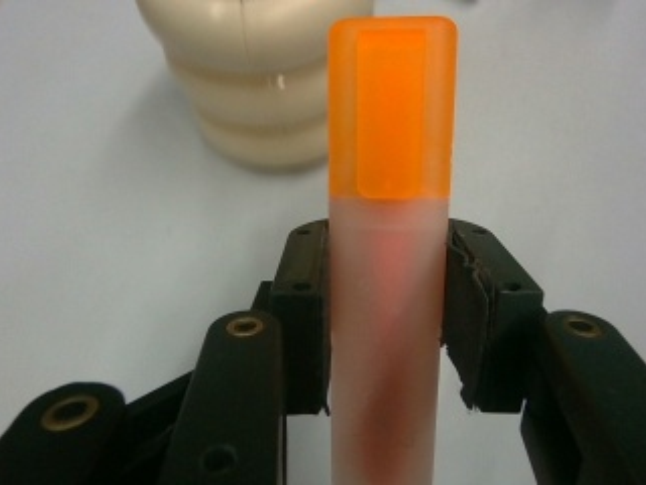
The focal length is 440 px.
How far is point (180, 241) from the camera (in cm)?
22.8
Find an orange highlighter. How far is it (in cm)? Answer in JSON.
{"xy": [390, 61], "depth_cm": 7.3}
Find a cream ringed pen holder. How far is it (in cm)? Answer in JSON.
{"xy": [245, 45], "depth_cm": 16.5}
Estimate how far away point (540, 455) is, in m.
0.068
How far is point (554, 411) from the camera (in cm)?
6.6
